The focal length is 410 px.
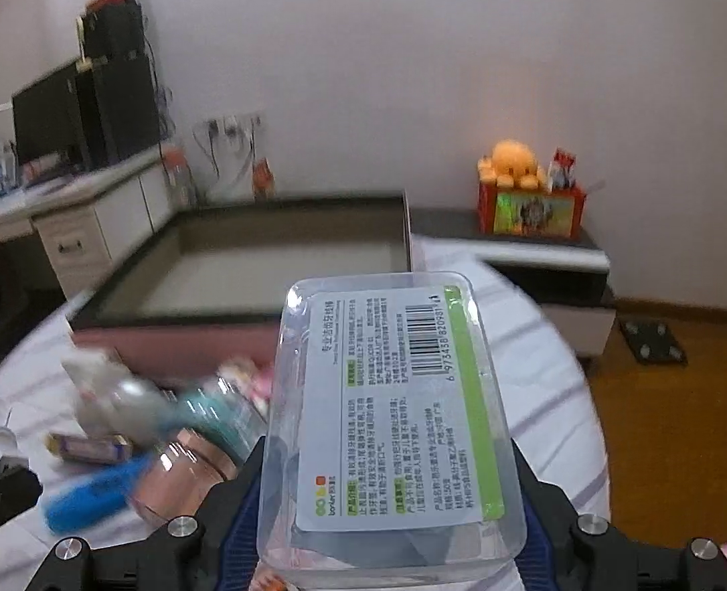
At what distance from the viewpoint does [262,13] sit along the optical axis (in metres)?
1.116

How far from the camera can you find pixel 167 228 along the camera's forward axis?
0.443m

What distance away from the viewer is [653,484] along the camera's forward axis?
0.823 metres

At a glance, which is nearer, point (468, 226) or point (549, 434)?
point (549, 434)

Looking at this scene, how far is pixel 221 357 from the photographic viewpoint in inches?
10.88

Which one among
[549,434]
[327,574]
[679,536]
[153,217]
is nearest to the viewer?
[327,574]

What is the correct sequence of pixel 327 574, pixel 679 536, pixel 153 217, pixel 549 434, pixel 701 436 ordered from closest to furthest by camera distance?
1. pixel 327 574
2. pixel 549 434
3. pixel 679 536
4. pixel 701 436
5. pixel 153 217

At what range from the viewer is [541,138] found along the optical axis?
122.8 cm

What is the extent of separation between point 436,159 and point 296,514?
137.8cm

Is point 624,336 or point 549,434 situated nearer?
point 549,434

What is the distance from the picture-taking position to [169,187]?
1.352 metres

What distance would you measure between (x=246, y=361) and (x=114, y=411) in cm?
9.8

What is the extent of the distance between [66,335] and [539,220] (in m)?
1.205

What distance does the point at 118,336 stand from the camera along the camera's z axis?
27.3 cm

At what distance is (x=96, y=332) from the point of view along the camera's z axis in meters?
0.273

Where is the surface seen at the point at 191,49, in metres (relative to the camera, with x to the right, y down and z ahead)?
(-0.616, -0.895, 1.194)

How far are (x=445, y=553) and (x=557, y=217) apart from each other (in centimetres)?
126.3

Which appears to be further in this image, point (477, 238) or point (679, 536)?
point (477, 238)

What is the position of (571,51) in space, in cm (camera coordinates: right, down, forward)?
(65.1, -81.7, 104.9)

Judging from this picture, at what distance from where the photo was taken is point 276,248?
1.519 feet

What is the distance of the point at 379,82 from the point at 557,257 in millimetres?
777

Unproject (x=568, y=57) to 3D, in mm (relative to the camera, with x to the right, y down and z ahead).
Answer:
(641, -797, 1063)

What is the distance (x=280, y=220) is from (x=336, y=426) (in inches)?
15.85
